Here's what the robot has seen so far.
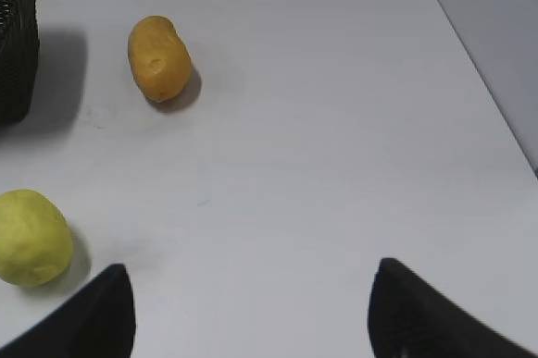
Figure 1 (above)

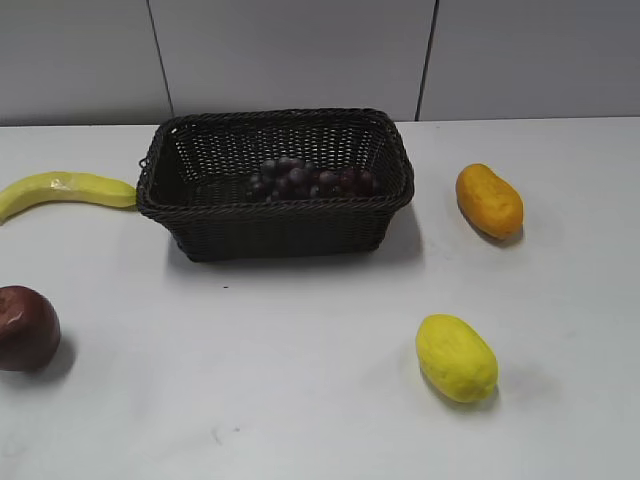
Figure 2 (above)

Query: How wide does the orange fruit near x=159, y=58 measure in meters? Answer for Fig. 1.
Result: 0.054 meters
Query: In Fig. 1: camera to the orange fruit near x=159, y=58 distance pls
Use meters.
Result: 0.409 meters
